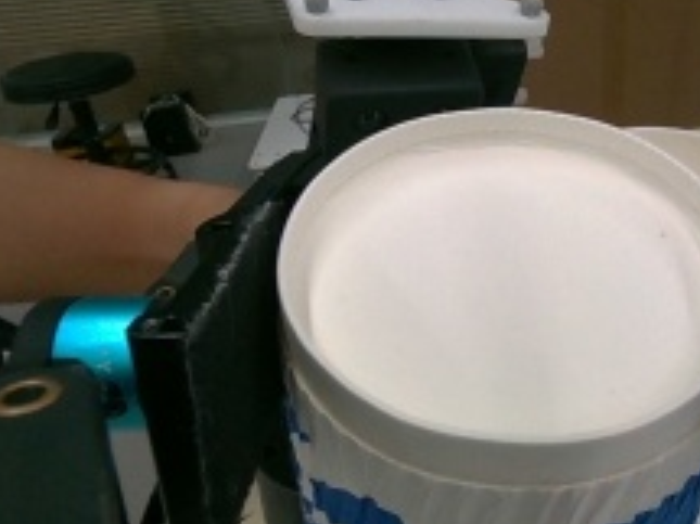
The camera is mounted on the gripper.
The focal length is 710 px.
200 millimeters — is the surface at x=695, y=232 closer than that to the camera? Yes or no?
Yes
How far from the surface at x=695, y=232 is the surface at x=89, y=24?
2415 millimeters
Find the depth of the surface at x=56, y=86.
1959 millimeters
Could you estimate how far the surface at x=343, y=255 is from the camera?
91 millimeters
What is the true 3D distance from the surface at x=56, y=86 to the surface at x=343, y=255?
2062 millimeters
What's the distance to the surface at x=284, y=493 from the camera position?
141 millimeters
the surface at x=89, y=24 vs the surface at x=509, y=310, which is further away
The surface at x=89, y=24
